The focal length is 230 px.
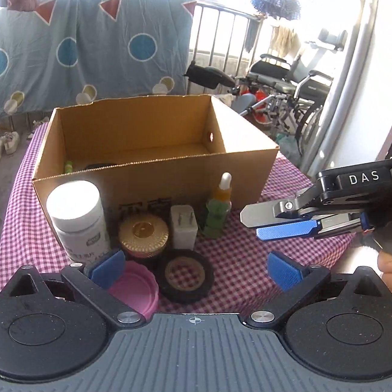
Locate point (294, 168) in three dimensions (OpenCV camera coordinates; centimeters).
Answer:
(21.3, -6.1, 45.6)

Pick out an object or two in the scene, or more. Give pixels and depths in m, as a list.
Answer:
- black tape roll [185, 274]: 0.233 m
- gold tin [143, 234]: 0.225 m
- checked tablecloth [244, 271]: 0.254 m
- white plug [184, 226]: 0.239 m
- white bottle [78, 220]: 0.157 m
- green tube [68, 166]: 0.326 m

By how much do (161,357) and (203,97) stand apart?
0.420m

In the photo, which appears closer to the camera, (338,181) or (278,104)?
(338,181)

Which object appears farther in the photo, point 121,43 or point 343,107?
point 121,43

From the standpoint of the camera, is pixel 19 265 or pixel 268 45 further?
pixel 268 45

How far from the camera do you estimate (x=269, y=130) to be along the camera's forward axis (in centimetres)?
175.3

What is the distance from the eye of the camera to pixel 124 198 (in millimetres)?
226

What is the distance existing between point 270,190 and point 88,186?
30.4 centimetres

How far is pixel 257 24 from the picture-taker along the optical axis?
139.8cm

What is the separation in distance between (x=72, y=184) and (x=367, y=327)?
21.5cm

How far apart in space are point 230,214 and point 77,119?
0.290m

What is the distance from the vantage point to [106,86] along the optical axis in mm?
1307

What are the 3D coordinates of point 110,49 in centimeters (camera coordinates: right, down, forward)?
(-54.0, -93.6, 114.8)

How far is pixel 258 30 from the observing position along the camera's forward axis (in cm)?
143.9

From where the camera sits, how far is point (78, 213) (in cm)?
15.8

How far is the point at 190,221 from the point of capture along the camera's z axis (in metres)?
0.244

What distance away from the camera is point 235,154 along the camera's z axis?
0.247 metres
